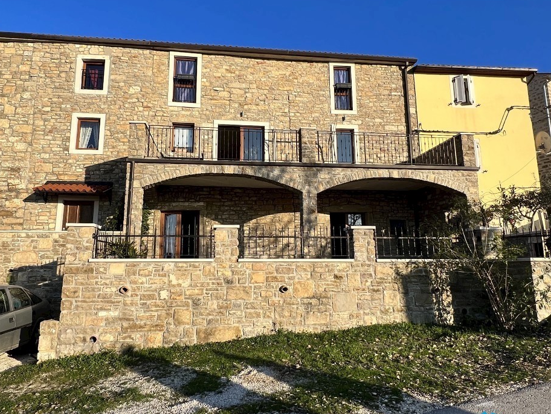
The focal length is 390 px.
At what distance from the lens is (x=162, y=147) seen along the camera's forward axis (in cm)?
1273

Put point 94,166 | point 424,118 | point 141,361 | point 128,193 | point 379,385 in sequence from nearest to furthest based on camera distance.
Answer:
1. point 379,385
2. point 141,361
3. point 128,193
4. point 94,166
5. point 424,118

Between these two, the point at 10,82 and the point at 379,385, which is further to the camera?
the point at 10,82

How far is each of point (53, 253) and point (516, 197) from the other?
15247 mm

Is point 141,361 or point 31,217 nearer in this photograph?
point 141,361

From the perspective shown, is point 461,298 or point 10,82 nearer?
point 461,298

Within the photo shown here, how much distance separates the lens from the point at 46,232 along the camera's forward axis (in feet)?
38.1

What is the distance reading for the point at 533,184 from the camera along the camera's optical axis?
1648 cm

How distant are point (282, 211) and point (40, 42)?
10363mm

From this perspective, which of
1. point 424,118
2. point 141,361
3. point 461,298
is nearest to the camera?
point 141,361

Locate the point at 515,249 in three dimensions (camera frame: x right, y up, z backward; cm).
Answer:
(477, -83, -805)

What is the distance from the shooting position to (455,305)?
28.8ft

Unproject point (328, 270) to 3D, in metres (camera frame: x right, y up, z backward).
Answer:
(1.12, -1.34, -8.38)

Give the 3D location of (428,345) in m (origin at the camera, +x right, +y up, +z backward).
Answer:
(2.70, -2.45, -7.18)

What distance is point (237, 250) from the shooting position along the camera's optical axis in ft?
26.6

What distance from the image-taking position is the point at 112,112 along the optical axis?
13.0 meters

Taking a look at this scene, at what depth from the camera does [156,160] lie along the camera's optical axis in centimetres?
1084

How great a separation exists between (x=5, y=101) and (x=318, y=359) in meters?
12.9

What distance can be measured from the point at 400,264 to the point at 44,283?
10.0 meters

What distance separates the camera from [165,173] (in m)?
10.9

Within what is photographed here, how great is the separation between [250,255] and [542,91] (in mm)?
15398

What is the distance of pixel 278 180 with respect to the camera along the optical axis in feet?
36.7

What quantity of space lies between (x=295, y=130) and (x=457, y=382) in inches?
379
